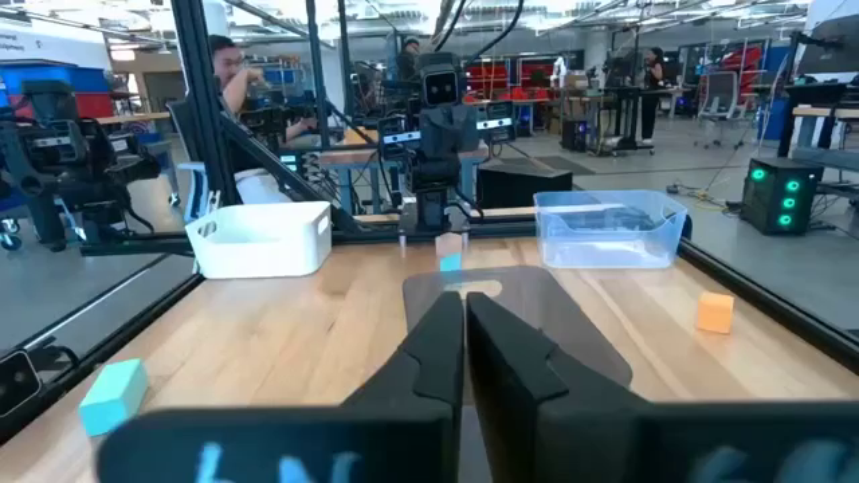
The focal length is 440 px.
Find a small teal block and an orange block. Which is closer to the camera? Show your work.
Small teal block: pixel (109, 407), depth: about 35.5 cm
Orange block: pixel (714, 302), depth: about 45.0 cm
Compare the depths: 35.5 < 45.0
Closer: small teal block
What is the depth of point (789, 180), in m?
2.995
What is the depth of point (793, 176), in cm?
298.5
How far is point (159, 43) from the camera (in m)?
3.827
